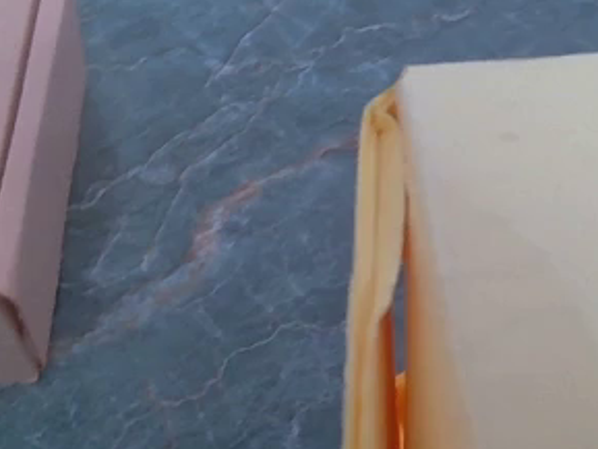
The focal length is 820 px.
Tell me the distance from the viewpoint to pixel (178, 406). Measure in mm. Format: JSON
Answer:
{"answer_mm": 211}
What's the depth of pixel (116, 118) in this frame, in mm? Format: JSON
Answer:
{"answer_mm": 264}
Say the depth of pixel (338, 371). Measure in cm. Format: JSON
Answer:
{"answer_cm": 21.8}
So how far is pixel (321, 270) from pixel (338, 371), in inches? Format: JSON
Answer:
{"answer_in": 1.2}
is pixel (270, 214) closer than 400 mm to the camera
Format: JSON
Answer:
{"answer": true}
